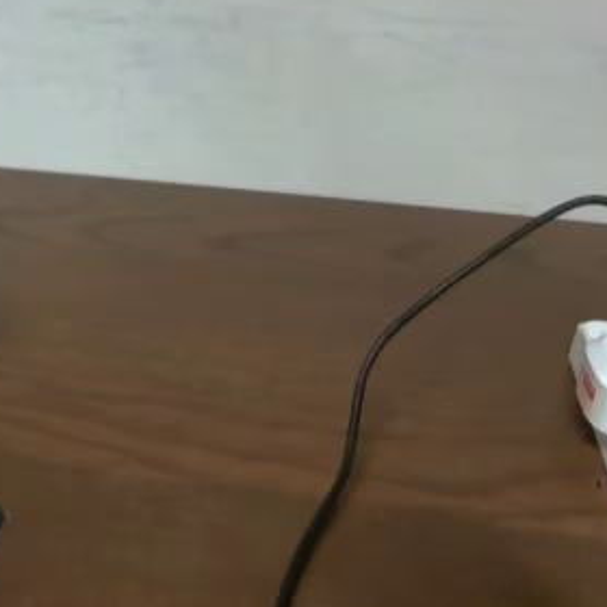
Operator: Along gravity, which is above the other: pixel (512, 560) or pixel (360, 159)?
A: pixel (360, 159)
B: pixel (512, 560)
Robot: A: pixel (360, 159)
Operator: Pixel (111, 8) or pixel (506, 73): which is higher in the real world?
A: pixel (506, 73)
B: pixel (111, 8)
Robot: B: pixel (111, 8)
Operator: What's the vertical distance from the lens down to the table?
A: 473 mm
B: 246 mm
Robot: B: 246 mm
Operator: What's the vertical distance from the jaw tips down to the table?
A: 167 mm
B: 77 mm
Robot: A: 167 mm
